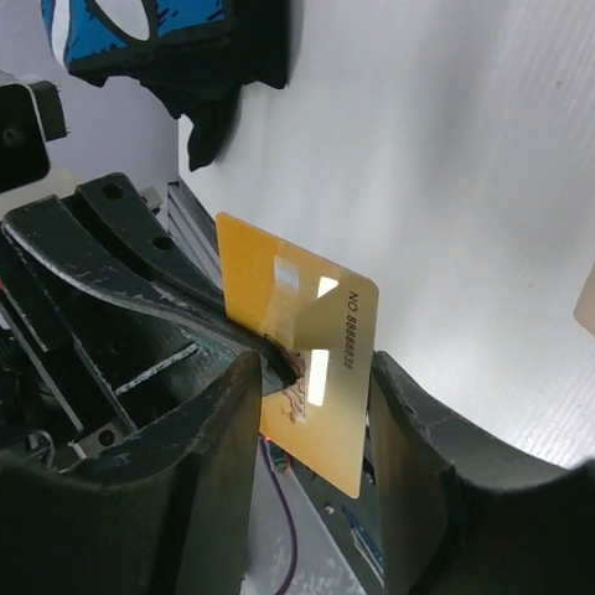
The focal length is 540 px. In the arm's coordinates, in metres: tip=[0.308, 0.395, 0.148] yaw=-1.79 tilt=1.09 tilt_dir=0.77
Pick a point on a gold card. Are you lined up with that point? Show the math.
Gold card: pixel (299, 298)
Spot straight below the gripper: (311, 359)
Error right in the picture ≈ 0.001 m
Error up in the picture ≈ 0.020 m
Picture right, in the arm's axes = (cos(yaw), sin(yaw)) = (cos(-1.79), sin(-1.79)) = (-0.217, -0.976)
Picture up, in the arm's axes = (-sin(yaw), cos(yaw)) = (0.976, -0.217)
Move = error right * picture right + error up * picture up = 0.001 * (-0.217, -0.976) + 0.020 * (0.976, -0.217) = (0.019, -0.005) m
Goal = tip + move = (0.308, 0.395) + (0.019, -0.005) = (0.327, 0.390) m
Length of the move = sqrt(0.019^2 + (-0.005)^2) = 0.01965 m
Lined up (within 0.02 m)? 0.01965 < 0.02, so yes
